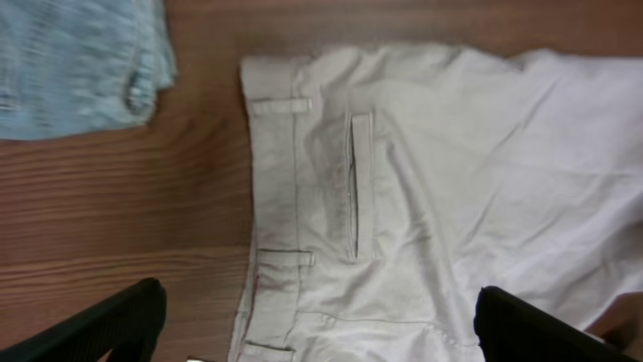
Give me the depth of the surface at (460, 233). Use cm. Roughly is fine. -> 34 centimetres
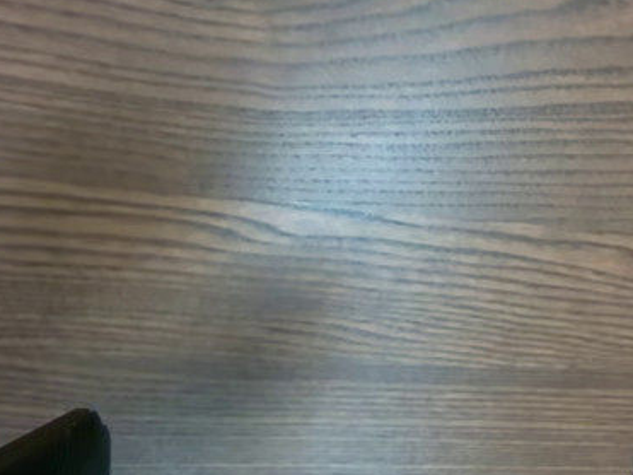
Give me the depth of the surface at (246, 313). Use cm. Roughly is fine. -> 25 centimetres
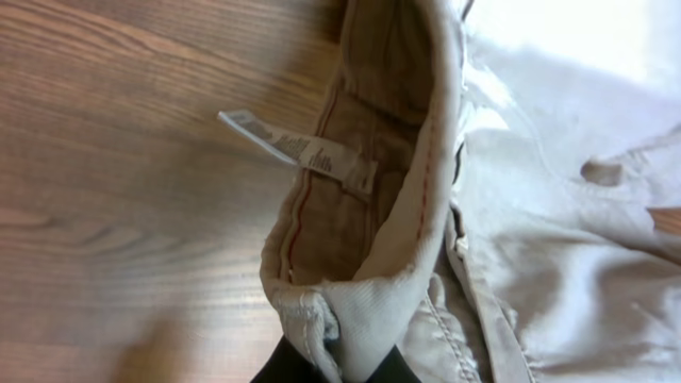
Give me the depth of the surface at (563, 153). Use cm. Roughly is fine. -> 33 centimetres
